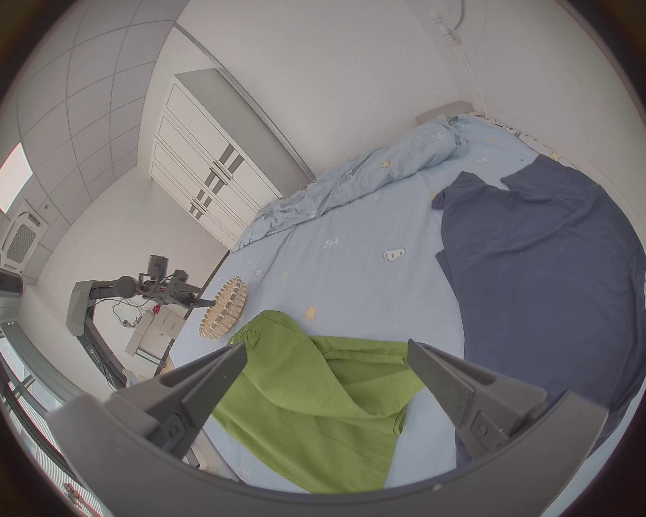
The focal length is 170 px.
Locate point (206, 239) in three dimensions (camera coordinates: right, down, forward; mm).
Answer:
(-1858, -320, 2476)

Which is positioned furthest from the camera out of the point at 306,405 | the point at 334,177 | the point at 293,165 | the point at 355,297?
the point at 293,165

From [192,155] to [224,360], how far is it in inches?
79.92

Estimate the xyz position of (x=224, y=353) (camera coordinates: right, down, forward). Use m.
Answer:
(-0.047, 0.046, 0.072)

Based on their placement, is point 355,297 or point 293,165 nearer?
point 355,297

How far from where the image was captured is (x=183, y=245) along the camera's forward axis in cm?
230.5

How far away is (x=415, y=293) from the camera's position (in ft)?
0.94

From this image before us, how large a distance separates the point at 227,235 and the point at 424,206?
92.94 inches

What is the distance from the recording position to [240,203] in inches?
65.41

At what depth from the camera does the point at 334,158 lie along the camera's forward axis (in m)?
1.55

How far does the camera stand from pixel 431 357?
0.07 m

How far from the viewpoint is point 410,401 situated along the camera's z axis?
7.09 inches

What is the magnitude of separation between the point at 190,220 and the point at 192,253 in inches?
21.21

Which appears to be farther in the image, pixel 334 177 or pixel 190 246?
pixel 190 246

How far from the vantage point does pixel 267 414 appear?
0.869ft

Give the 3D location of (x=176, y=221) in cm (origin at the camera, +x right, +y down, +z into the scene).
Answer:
(-224.5, -57.5, 216.4)

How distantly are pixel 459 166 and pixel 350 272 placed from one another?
47.7 cm

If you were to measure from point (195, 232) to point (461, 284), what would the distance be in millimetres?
3108

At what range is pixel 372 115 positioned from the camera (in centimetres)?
114.1

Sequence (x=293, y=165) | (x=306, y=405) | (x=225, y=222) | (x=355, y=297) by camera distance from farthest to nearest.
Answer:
(x=225, y=222)
(x=293, y=165)
(x=355, y=297)
(x=306, y=405)

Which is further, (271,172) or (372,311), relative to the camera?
(271,172)

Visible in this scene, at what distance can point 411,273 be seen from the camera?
0.32m

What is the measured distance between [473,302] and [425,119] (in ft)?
4.21
